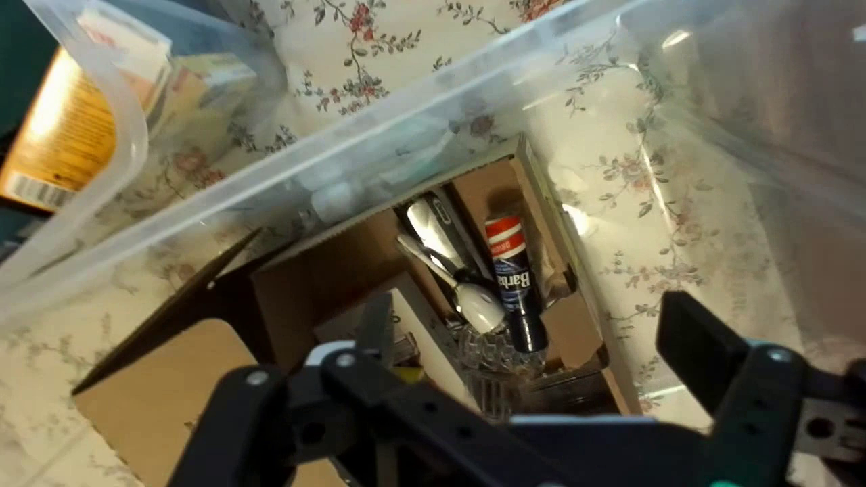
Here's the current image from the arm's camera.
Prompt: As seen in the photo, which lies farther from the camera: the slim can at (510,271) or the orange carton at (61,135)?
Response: slim can

